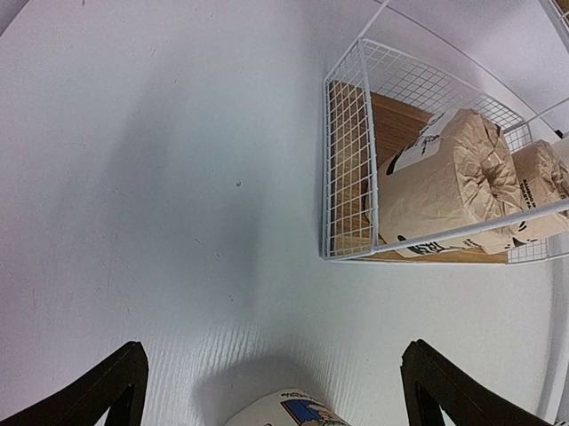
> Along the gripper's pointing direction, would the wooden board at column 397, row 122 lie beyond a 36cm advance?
Nope.
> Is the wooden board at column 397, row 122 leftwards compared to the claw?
Nope.
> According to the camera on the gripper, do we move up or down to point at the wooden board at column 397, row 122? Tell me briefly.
Looks like up.
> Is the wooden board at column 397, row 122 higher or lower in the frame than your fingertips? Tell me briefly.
The wooden board at column 397, row 122 is higher in the frame.
